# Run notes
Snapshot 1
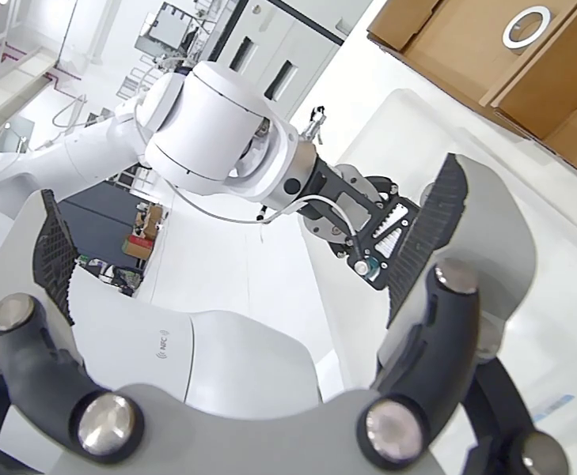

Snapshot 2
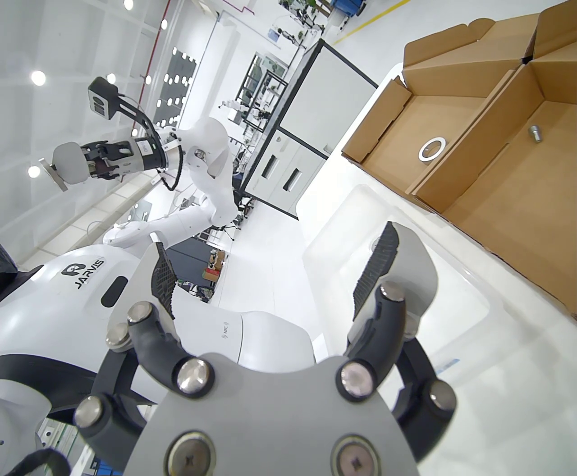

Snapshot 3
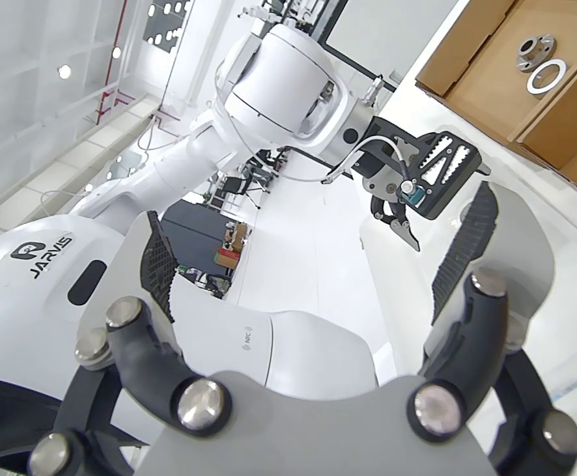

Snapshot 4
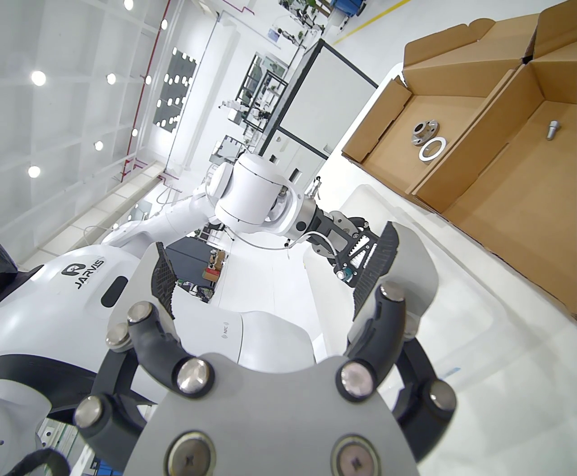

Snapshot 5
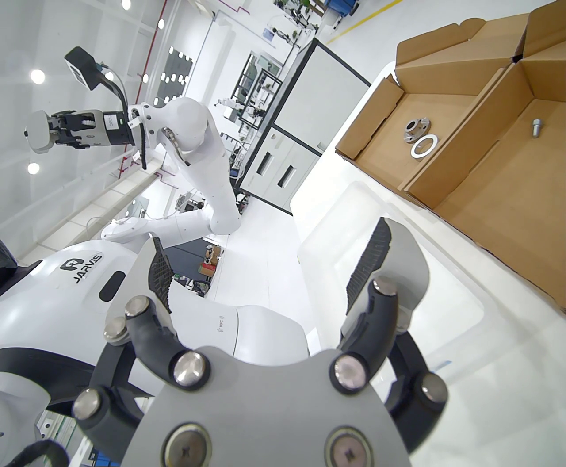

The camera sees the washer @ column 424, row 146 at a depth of 387 mm.
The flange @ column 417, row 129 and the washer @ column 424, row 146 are 50 mm apart.
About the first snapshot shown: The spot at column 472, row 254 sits 84 mm from the camera.
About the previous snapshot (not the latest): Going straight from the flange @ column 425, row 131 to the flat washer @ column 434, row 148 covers 48 mm.
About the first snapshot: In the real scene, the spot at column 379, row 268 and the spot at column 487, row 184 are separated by 201 mm, point to point.
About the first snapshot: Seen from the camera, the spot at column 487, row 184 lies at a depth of 94 mm.
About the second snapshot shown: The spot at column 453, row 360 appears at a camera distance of 236 mm.
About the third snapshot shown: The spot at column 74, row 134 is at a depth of 5956 mm.
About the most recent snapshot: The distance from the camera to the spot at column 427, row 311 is 275 mm.
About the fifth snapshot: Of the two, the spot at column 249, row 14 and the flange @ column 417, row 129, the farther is the spot at column 249, row 14.
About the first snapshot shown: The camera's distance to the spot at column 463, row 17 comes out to 479 mm.
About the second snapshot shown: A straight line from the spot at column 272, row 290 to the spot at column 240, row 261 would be 1919 mm long.
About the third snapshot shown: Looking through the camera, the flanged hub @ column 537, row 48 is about 347 mm away.
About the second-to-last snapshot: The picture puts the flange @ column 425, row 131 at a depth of 409 mm.
